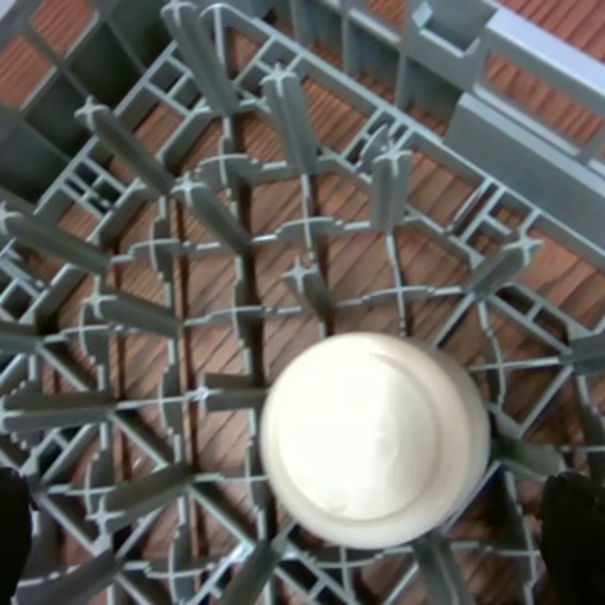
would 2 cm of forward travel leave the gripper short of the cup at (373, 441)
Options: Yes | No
Yes
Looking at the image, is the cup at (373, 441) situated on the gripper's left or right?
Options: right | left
right
